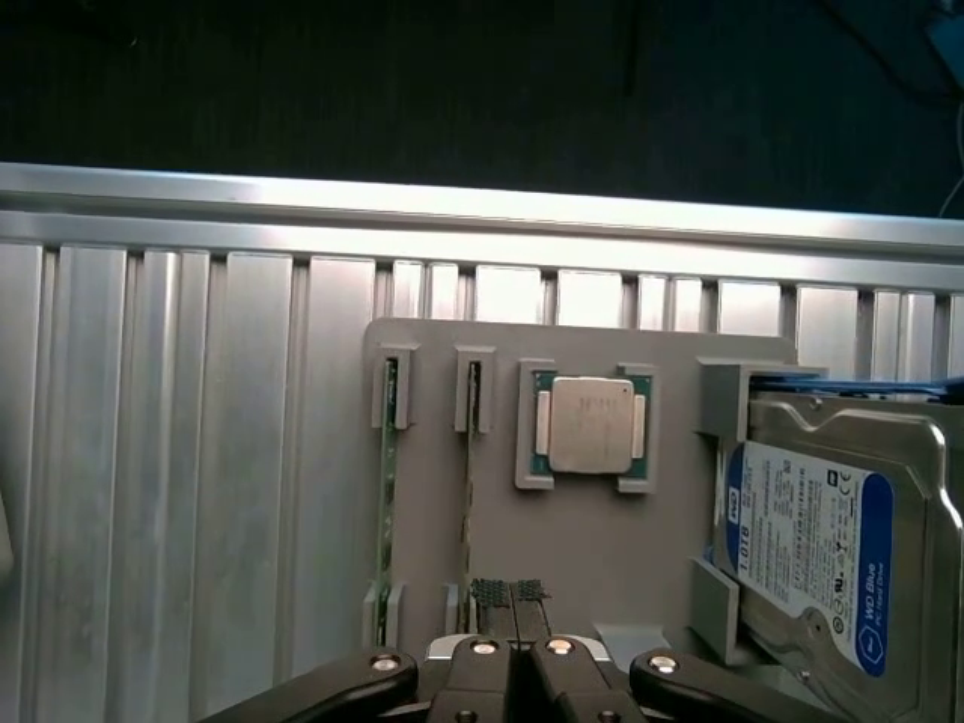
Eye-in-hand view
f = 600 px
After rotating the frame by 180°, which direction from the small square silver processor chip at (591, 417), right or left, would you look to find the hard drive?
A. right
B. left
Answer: B
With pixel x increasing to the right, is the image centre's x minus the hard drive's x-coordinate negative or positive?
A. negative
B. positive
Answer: A
